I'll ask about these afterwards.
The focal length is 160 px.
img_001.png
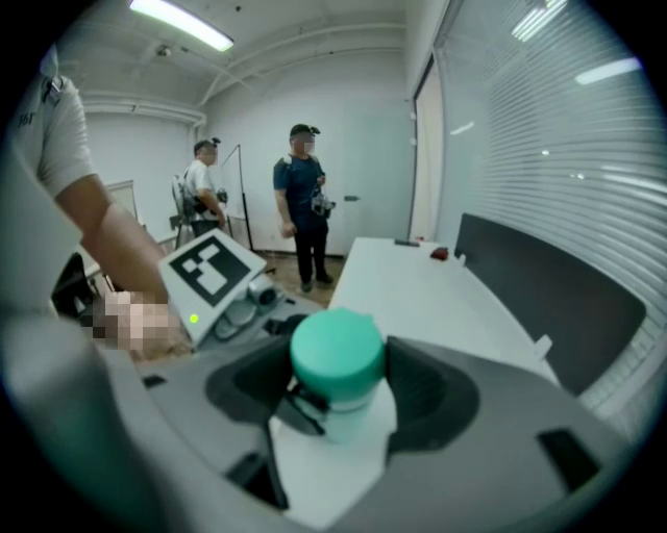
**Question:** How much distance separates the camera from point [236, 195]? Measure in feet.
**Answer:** roughly 7.3 ft

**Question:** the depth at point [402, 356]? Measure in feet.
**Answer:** roughly 0.2 ft

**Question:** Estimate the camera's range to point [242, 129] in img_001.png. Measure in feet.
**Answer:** roughly 7.0 ft

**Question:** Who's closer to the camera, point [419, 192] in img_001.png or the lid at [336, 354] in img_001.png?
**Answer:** the lid at [336, 354] in img_001.png

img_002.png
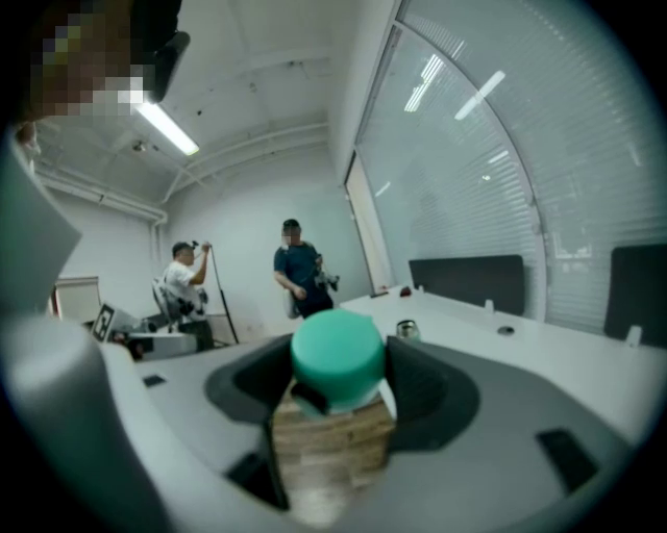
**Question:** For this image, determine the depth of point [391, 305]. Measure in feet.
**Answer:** roughly 3.4 ft

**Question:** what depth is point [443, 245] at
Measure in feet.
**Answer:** roughly 2.6 ft

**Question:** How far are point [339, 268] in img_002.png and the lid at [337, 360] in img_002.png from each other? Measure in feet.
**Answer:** roughly 7.9 ft

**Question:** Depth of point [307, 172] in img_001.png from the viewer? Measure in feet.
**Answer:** roughly 3.9 ft

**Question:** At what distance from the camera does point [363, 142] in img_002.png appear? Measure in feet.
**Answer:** roughly 4.6 ft

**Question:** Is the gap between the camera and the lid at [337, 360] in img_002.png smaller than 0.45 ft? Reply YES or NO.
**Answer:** YES

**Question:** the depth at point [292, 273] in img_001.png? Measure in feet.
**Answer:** roughly 7.6 ft

